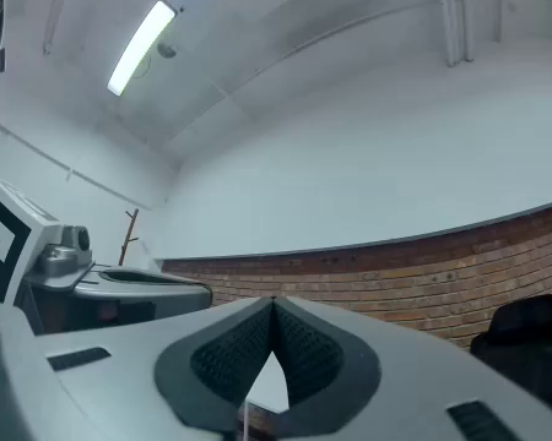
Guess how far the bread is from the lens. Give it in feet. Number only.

can't see any bread

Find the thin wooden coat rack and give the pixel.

x=129, y=232

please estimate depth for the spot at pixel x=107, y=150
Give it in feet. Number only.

6.5

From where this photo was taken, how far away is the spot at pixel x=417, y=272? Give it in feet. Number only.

2.9

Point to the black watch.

not in view

